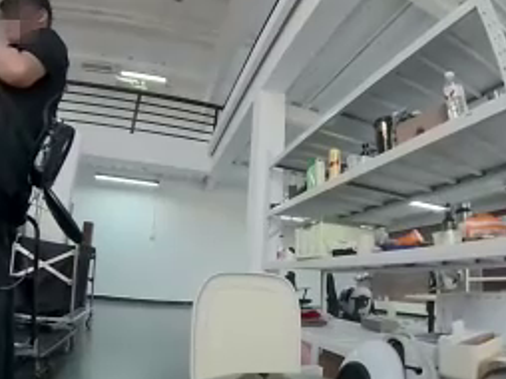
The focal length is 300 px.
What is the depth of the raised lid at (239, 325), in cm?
49.4
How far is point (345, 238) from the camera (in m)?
1.561
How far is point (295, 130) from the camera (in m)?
3.236
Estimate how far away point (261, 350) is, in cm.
46.5
